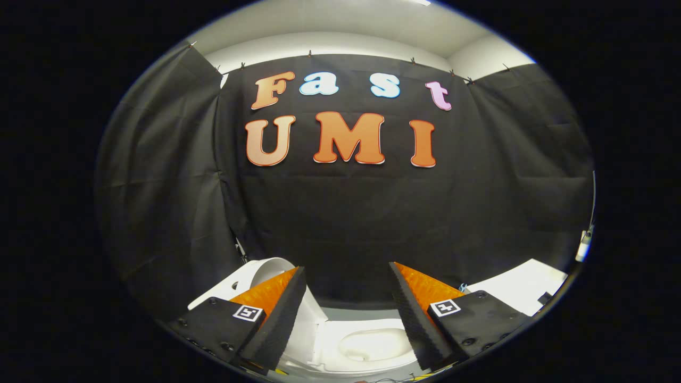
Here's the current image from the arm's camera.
Question: depth of the point at column 267, row 107
Report lengths in inches. Return JSON.
Answer: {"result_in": 35.4}

Question: Please report the distance between the lens and the point at column 344, row 78. Report lengths in inches. Return JSON.
Answer: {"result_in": 36.3}

Question: How far is the point at column 371, row 117 from where the picture was taken? Report lengths in inches. Return JSON.
Answer: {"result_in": 35.2}

Question: How far does the point at column 327, row 182 lie from the point of view of this shot? Report lengths in inches. Return JSON.
Answer: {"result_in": 35.9}

Question: Can you tell how far the point at column 408, row 80 is from the camera? Report lengths in inches. Return JSON.
Answer: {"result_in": 37.6}

